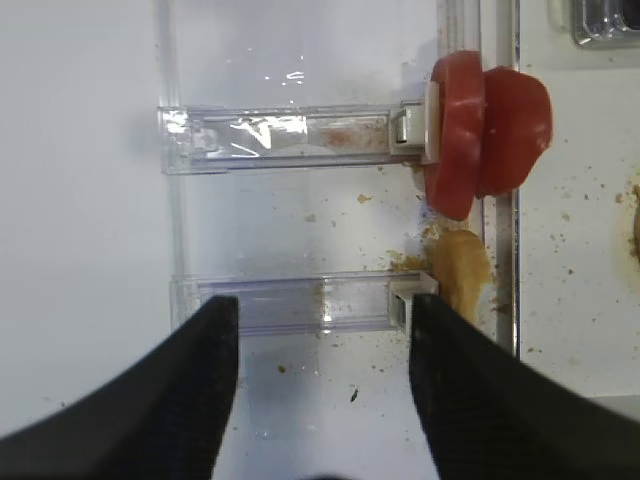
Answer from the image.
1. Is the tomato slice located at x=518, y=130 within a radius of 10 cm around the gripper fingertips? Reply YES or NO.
NO
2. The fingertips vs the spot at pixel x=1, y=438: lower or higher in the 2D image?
higher
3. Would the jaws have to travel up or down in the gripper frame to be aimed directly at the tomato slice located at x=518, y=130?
up
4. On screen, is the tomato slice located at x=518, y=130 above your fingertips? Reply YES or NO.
YES
